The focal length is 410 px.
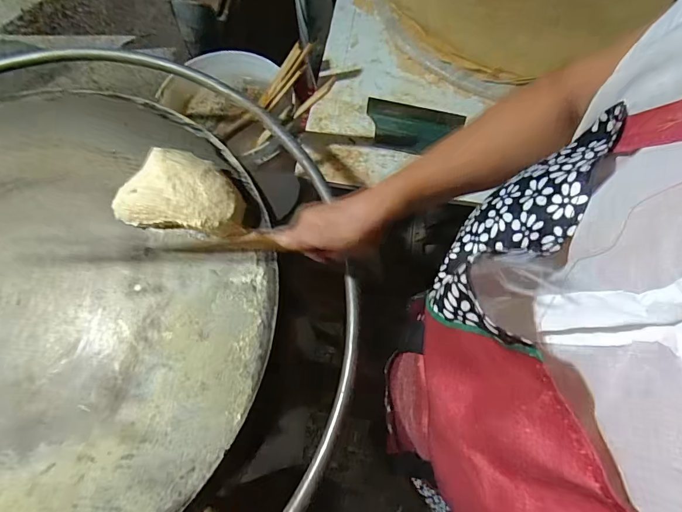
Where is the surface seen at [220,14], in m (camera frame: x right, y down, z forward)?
(-0.352, -0.708, 1.206)

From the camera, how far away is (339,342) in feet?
4.394

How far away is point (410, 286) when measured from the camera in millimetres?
1330

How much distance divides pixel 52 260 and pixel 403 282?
0.991m

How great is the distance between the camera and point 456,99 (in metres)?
0.839

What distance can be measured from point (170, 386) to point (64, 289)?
0.182m

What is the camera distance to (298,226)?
44.2cm

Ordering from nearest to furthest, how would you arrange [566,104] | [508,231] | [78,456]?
[508,231], [566,104], [78,456]

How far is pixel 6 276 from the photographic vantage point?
502 mm

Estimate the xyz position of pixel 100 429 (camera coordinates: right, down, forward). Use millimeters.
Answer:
(-258, 186, 442)

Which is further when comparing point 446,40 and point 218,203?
point 446,40

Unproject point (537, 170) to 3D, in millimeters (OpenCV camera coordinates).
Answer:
(117, -51, 244)

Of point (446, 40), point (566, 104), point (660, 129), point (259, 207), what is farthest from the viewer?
point (446, 40)

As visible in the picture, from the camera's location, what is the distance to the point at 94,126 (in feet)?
1.912

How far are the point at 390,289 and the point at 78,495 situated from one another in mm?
1008

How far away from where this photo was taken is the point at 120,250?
513 mm

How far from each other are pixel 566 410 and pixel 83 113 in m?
0.684

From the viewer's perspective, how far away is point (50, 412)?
1.465 feet

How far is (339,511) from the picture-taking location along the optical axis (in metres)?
1.151

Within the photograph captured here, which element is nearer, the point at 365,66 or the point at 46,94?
the point at 46,94

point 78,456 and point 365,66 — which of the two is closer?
point 78,456

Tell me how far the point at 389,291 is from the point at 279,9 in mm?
1064

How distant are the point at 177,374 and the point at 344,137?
53.5 cm
